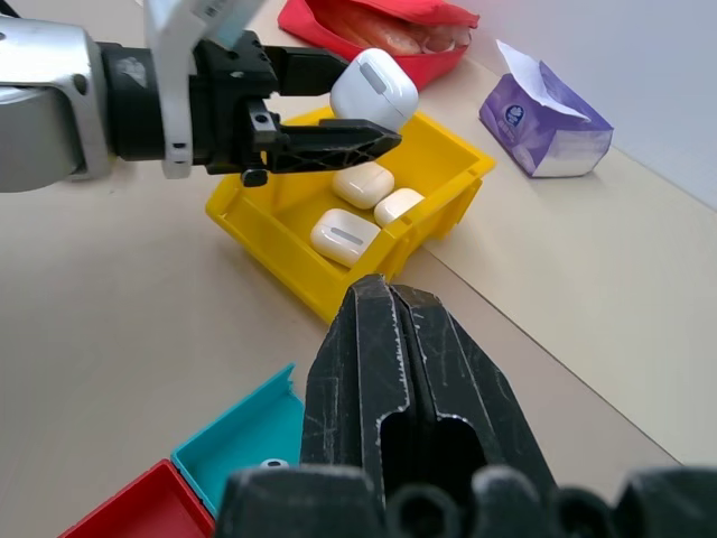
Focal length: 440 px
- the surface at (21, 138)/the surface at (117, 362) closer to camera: the surface at (21, 138)
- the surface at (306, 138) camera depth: 21.8 cm
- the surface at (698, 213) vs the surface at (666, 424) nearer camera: the surface at (666, 424)
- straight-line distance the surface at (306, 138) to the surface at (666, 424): 31.2 cm
